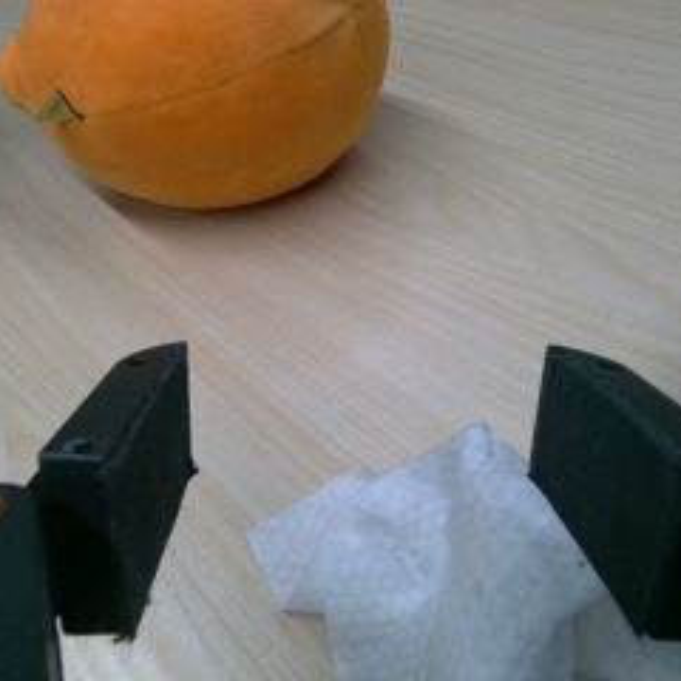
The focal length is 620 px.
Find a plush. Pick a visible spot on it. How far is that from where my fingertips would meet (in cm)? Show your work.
Where the fingertips would meet: pixel (351, 376), depth ≈ 11.2 cm
Plush: pixel (200, 92), depth ≈ 20.0 cm
Ahead = object depth − fingertip depth = 20.0 − 11.2 = 8.8 cm
Right of the fingertips ≈ -4.2 cm
Down from the fingertips ≈ -8.7 cm
Total distance = √(ahead² + right² + down²) = √(8.8² + (-4.2)² + (-8.7)²) = 13.1 cm
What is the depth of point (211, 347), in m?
0.21
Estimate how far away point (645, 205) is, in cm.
22.2
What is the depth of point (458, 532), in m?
0.12
